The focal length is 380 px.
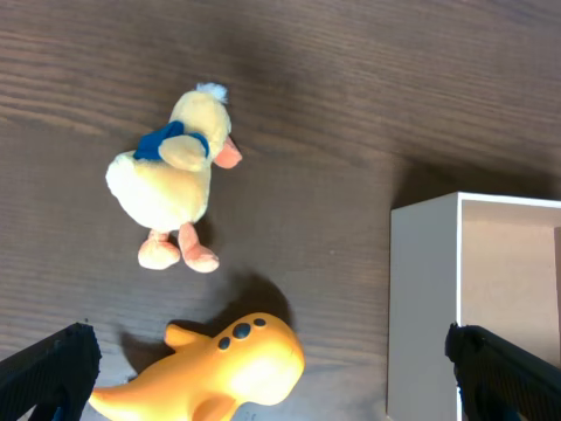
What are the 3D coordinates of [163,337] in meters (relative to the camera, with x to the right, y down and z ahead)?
(-0.098, 0.105, 0.312)

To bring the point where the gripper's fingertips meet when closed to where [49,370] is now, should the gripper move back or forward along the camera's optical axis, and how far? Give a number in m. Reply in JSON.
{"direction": "back", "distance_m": 0.019}

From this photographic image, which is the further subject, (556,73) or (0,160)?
(556,73)

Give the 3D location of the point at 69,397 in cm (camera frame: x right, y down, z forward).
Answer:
(-4.8, 4.2, 8.4)

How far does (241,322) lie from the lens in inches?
11.02

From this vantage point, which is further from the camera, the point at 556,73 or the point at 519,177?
the point at 556,73

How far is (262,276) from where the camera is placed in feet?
1.097

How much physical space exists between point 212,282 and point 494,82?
0.361 meters

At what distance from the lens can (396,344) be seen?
331 mm

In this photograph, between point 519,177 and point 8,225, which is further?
point 519,177

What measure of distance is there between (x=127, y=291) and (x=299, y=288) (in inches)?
5.76

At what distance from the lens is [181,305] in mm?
318

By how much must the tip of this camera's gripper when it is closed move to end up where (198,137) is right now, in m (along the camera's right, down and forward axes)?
(-0.056, -0.087, 0.178)

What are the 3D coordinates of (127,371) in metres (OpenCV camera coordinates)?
(-0.124, 0.130, 0.303)

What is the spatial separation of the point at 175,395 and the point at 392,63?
0.356 m

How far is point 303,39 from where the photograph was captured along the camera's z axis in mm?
372

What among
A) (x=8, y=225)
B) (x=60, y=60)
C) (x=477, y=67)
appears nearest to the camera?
(x=8, y=225)

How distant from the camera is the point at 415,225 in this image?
319 millimetres

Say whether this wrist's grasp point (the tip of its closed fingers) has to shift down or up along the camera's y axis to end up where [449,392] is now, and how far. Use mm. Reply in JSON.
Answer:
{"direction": "down", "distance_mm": 88}

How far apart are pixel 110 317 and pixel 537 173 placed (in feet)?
1.449

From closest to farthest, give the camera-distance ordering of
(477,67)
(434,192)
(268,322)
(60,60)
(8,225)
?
(268,322), (8,225), (60,60), (434,192), (477,67)

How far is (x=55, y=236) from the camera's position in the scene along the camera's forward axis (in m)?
0.305

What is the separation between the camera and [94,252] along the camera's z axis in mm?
310

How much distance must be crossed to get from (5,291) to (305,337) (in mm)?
249

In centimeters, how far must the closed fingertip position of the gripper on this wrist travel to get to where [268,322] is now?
19.1

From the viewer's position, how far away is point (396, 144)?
377 mm

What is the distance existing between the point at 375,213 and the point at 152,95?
0.232 meters
